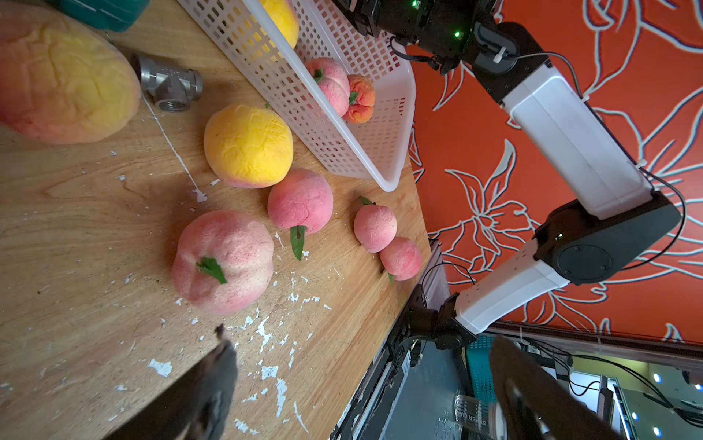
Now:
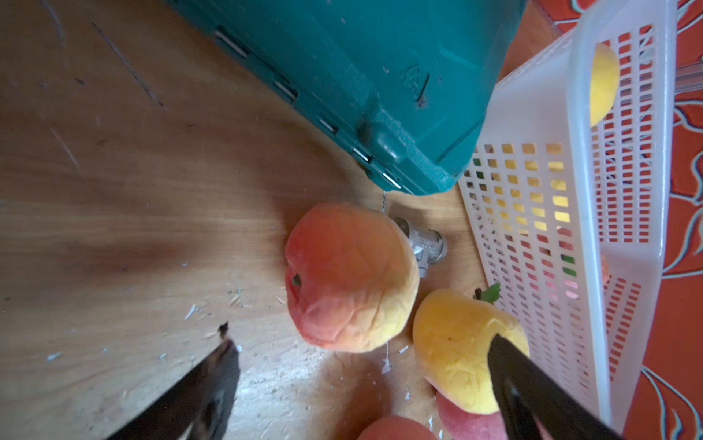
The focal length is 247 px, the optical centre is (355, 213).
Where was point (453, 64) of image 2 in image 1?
moved
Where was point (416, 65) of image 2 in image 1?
moved
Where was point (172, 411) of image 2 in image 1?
on the gripper
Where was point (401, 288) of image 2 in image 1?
moved
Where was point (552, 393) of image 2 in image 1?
on the gripper
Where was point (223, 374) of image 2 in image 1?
on the gripper
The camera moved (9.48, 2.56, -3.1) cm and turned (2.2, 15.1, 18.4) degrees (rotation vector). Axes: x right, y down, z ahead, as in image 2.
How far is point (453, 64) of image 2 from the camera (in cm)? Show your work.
In image 1: it moved, so can't triangulate
Depth: about 11.5 cm
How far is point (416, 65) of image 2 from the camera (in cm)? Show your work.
In image 1: it moved, so can't triangulate
Depth: about 10.8 cm
